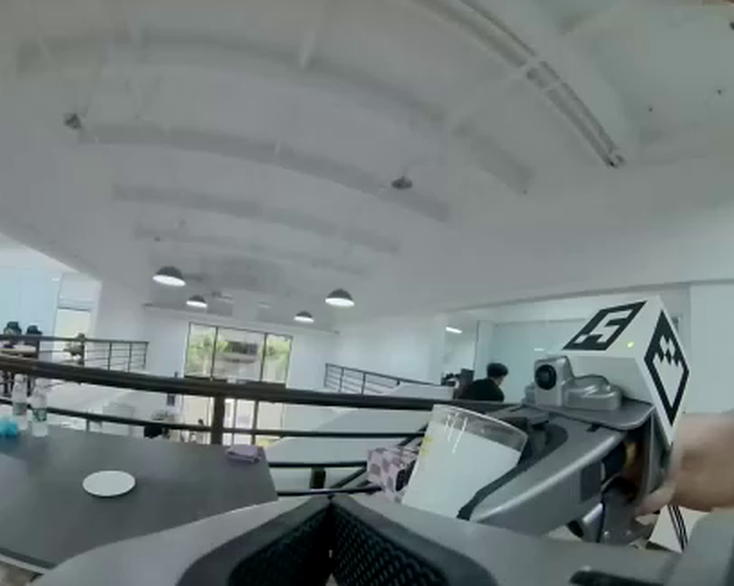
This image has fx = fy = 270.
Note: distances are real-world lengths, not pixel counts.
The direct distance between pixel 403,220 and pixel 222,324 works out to 18ft.
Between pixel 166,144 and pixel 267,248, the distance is 10ft.
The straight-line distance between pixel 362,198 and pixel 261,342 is 16ft.
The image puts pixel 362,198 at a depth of 14ft.
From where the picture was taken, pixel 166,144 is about 10ft away.
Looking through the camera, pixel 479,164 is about 11ft away.
